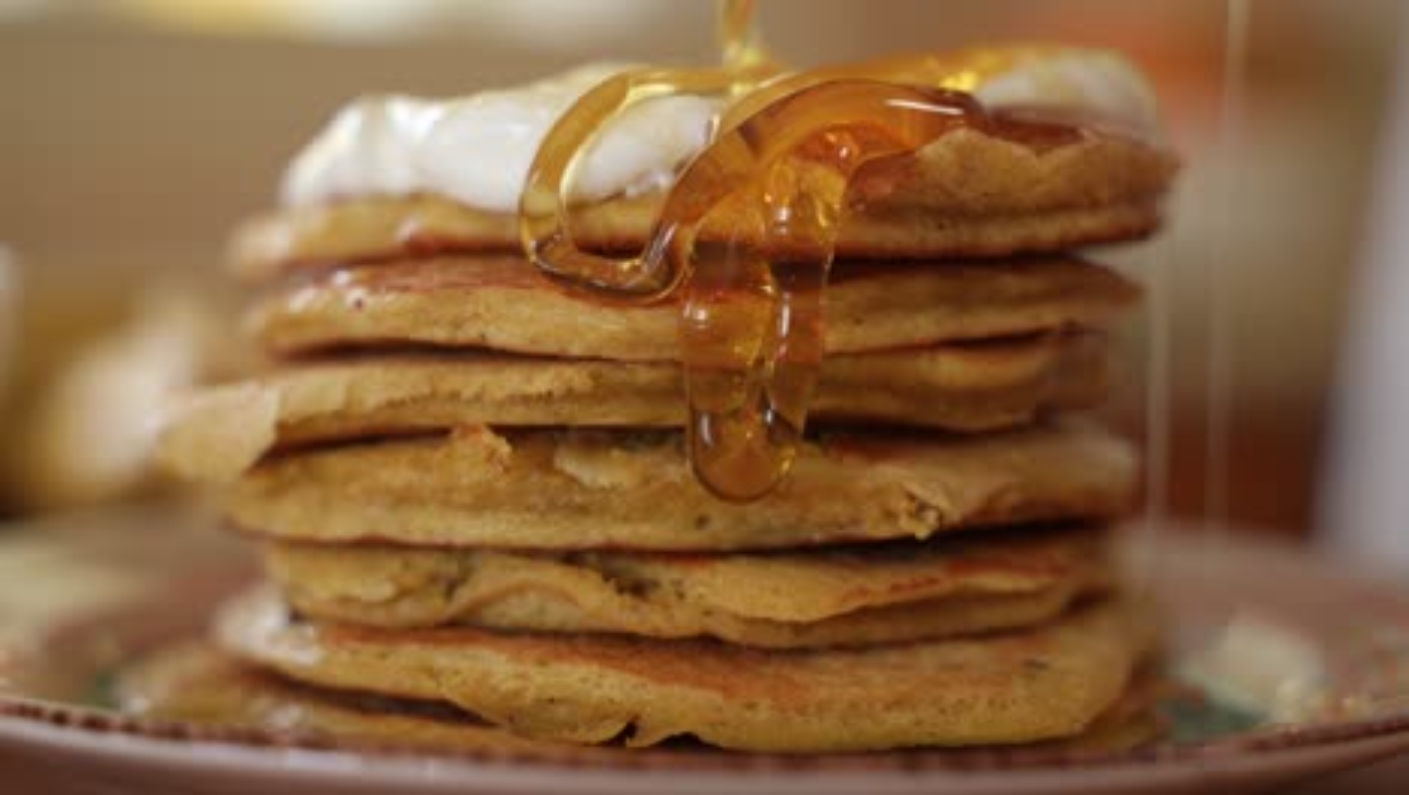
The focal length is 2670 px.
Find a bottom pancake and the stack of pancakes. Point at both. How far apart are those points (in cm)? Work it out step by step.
Bottom pancake: at (453, 733), depth ≈ 28.6 cm
Stack of pancakes: at (594, 519), depth ≈ 28.6 cm
Gap across the image ≈ 2.7 cm
Depth gap = 28.6 − 28.6 = 0.0 cm
Distance = √(gap across the image² + depth gap²) = √(2.7² + 0.0²) = 2.7 cm
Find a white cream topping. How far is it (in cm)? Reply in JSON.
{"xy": [627, 143], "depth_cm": 28.2}
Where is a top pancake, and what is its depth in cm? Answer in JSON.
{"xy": [883, 212], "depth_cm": 28.3}
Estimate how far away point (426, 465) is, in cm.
29.0
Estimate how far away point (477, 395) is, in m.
0.285
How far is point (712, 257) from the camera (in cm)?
27.5
